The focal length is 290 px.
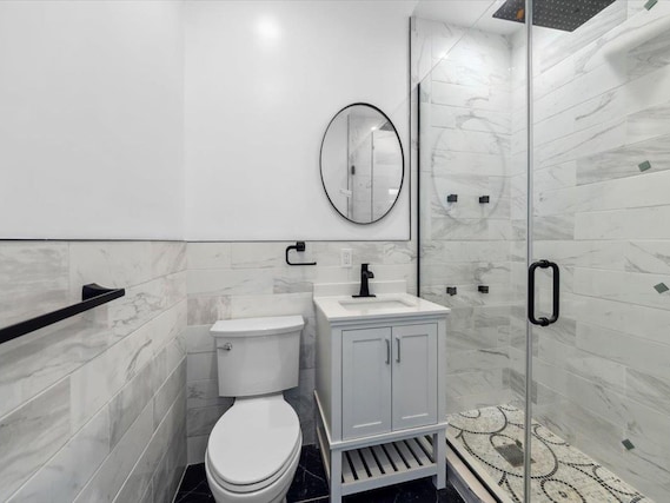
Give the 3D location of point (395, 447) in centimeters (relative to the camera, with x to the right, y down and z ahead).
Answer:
(32, 102, 153)

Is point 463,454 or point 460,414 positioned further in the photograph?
point 460,414

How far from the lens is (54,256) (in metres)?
0.69

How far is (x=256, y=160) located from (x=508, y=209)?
56.6 inches

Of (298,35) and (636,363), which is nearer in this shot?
(636,363)

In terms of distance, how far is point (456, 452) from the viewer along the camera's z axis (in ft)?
4.94

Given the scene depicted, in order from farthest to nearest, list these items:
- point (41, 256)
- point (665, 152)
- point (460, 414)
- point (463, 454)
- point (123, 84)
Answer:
point (460, 414), point (463, 454), point (665, 152), point (123, 84), point (41, 256)

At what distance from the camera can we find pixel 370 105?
1.83 metres

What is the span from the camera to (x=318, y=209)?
1.75m

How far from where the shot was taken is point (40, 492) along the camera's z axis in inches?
24.4

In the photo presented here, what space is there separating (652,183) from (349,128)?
56.8 inches

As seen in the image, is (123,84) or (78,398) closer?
(78,398)

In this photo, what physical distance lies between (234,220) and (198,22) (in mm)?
1092

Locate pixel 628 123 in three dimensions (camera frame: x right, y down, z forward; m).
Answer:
(1.30, -0.57, 1.28)

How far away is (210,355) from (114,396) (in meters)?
0.72

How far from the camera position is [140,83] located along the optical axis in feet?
3.65

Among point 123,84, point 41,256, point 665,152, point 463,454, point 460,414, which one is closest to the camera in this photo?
point 41,256

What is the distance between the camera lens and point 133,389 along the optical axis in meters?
1.03

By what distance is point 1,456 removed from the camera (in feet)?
1.76

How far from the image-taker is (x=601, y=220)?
139 cm

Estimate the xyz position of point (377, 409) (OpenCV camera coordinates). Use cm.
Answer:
(19, 72, 133)

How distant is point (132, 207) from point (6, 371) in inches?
25.1

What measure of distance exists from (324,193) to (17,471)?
4.98 ft
